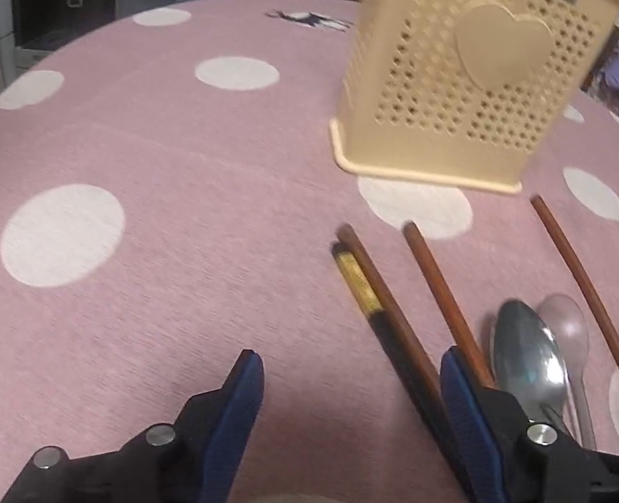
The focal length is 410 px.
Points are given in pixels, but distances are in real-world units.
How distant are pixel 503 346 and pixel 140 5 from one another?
91.2cm

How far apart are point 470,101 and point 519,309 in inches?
4.64

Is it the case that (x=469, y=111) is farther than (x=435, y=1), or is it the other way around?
(x=469, y=111)

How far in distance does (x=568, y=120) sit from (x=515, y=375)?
15.09 inches

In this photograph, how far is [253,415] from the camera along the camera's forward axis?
0.350 feet

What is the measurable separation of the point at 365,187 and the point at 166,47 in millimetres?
254

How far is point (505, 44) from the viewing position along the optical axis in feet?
0.567

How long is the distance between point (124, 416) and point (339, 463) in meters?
0.077

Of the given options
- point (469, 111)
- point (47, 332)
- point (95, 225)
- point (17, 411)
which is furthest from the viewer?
point (469, 111)

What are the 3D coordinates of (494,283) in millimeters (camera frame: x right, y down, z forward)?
(95, 17, 196)

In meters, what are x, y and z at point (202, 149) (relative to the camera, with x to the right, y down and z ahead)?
(-0.065, -0.061, 0.234)

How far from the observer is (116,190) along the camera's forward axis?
0.661 ft

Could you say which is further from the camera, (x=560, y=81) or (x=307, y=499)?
(x=560, y=81)

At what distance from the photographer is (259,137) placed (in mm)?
251

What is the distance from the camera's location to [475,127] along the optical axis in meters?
0.218

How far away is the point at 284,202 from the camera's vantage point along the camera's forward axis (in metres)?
0.213

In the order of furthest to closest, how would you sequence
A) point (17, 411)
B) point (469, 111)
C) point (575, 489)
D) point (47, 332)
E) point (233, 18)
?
point (233, 18), point (469, 111), point (47, 332), point (17, 411), point (575, 489)

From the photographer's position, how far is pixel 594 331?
7.17 inches

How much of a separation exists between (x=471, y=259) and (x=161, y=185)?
171 mm

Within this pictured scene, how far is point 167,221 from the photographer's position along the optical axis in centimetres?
19.2

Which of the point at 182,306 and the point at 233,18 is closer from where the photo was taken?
the point at 182,306

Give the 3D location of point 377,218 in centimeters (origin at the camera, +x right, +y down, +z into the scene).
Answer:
(3.6, -1.8, 21.5)

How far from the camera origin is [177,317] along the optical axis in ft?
0.517
